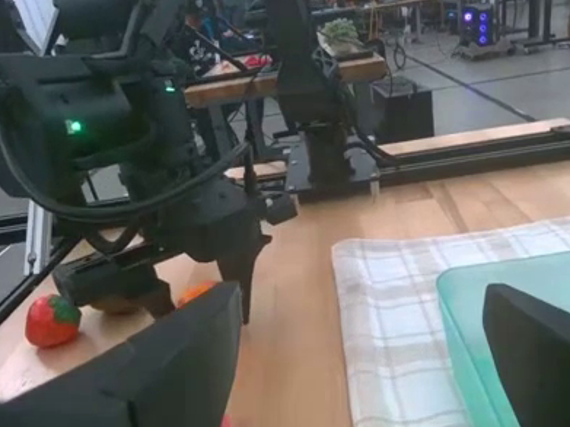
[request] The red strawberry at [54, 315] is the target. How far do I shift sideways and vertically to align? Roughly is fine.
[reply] In the wrist camera view, aligning the jaws with the red strawberry at [54, 315] takes a move of 24 centimetres left and 16 centimetres down.
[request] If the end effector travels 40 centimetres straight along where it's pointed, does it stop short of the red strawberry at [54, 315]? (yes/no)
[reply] no
